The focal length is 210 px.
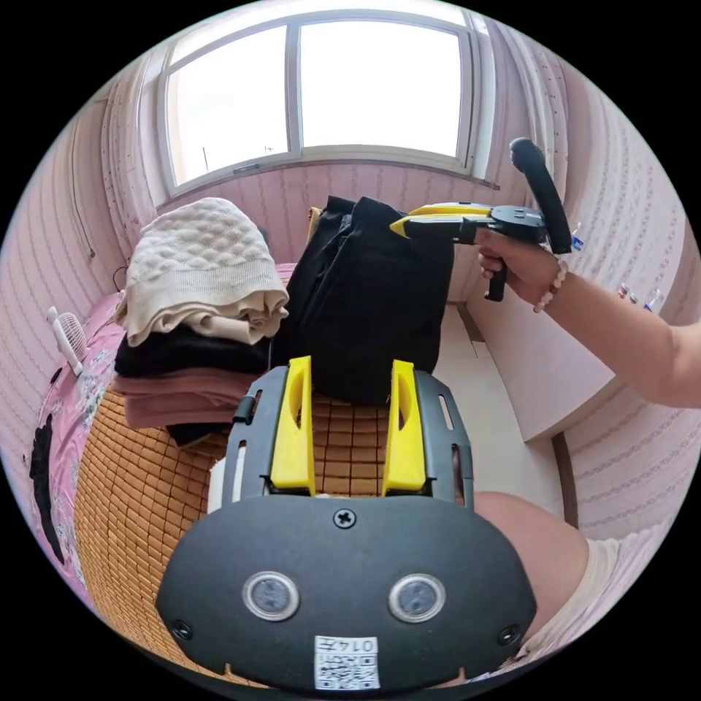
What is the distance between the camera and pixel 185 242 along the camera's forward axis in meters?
0.237

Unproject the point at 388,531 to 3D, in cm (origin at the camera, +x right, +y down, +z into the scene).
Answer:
(1.0, 4.6, 4.2)

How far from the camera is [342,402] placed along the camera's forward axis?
1.247 ft

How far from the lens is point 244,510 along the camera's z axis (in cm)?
4.4

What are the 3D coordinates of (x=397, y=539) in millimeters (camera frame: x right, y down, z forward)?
(12, 47, 40)

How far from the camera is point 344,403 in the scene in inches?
14.95

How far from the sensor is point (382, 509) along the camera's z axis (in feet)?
0.155

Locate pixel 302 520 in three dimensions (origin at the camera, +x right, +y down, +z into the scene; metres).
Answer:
(-0.013, 0.044, 0.044)

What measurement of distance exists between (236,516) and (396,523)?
4.4cm

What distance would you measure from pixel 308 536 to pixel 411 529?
0.089 feet

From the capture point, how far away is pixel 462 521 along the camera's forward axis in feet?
0.139

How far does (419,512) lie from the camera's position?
1.81 inches

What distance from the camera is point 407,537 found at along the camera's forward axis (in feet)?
0.134

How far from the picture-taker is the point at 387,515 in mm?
46
